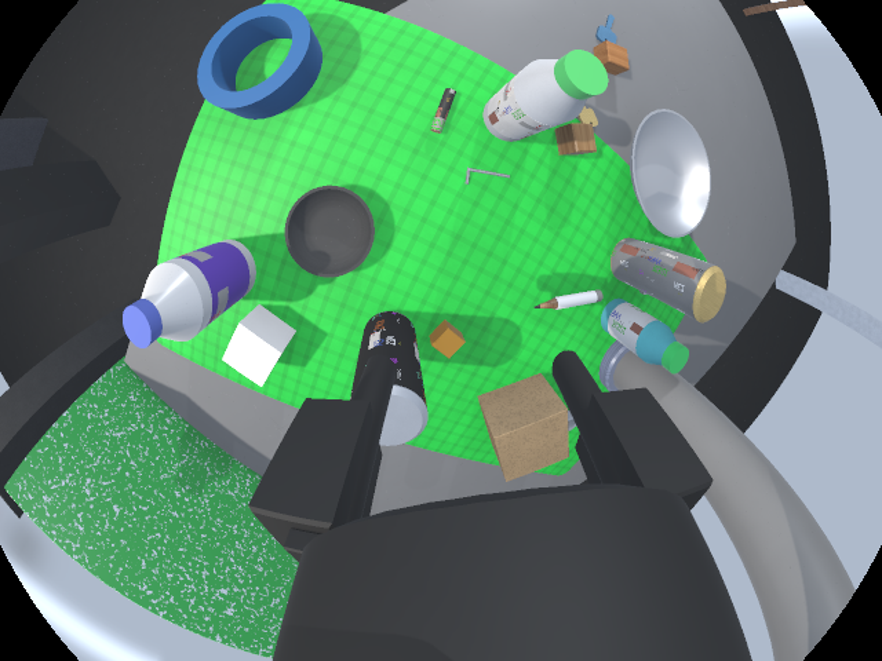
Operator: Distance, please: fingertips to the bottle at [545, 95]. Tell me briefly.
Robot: Looks like 17 cm.
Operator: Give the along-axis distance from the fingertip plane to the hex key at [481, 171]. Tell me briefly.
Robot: Roughly 18 cm ahead of the tips.
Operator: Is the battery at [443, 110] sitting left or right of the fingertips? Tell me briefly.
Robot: Easy: left.
